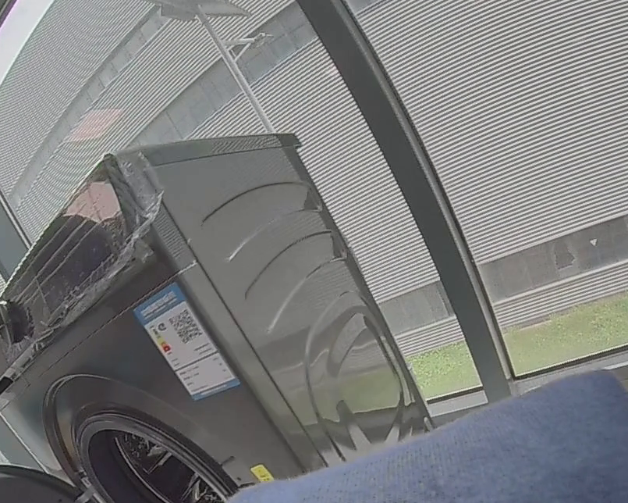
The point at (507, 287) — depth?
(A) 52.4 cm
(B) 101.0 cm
B
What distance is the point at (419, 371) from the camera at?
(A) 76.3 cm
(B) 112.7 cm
B
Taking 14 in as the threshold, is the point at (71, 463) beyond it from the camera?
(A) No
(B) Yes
B
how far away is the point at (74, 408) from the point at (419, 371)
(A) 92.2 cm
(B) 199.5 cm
A
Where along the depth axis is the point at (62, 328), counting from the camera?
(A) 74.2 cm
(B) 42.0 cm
B
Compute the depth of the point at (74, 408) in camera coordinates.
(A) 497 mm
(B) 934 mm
A
